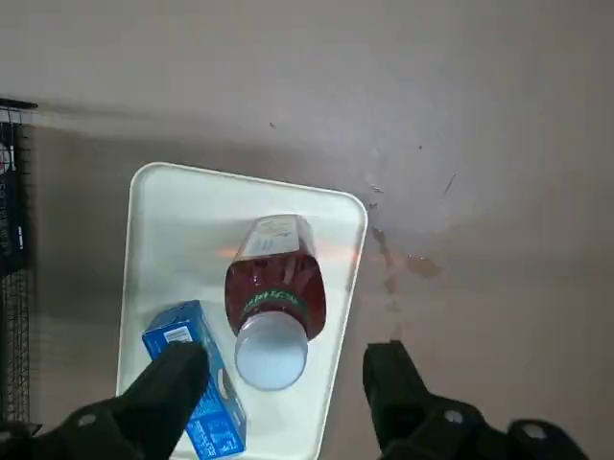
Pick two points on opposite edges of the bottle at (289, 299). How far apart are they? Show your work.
Real size ~ 6.8 cm
Edges: (227, 309), (324, 295)
Size in the image = sqrt((324 - 227)**2 + (309 - 295)**2) = 98 px
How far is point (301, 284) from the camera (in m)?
0.250
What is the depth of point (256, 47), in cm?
38.7
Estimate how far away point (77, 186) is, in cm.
40.7
